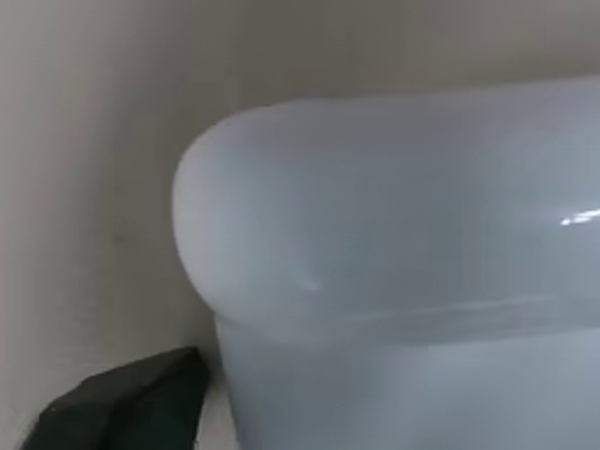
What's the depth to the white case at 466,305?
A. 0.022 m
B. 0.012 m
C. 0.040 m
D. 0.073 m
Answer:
D
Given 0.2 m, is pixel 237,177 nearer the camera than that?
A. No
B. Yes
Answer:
B
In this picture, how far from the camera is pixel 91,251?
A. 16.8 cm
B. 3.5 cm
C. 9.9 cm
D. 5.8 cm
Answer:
C
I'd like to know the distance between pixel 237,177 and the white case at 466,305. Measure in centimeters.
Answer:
2.1 cm
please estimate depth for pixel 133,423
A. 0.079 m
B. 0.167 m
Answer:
A
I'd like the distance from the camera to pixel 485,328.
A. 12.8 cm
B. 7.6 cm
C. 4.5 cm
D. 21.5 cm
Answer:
B
